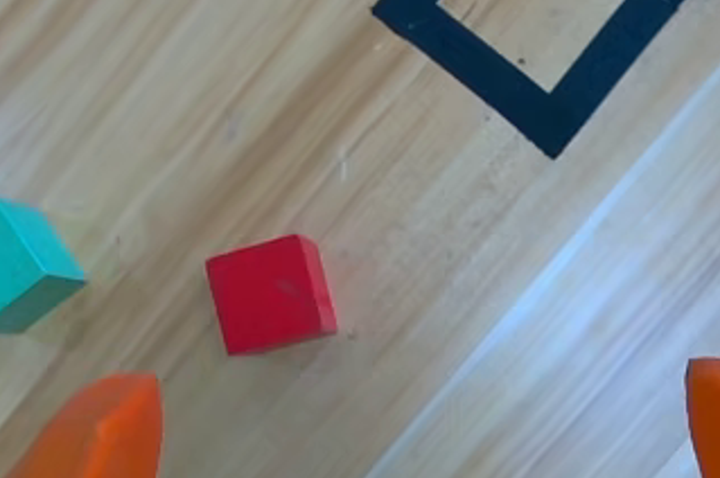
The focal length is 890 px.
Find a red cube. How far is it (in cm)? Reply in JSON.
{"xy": [269, 287], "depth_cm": 34.7}
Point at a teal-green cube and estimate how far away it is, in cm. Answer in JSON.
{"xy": [3, 264], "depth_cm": 35.7}
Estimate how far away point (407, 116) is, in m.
0.38
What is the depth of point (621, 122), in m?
0.37
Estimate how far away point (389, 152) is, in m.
0.38
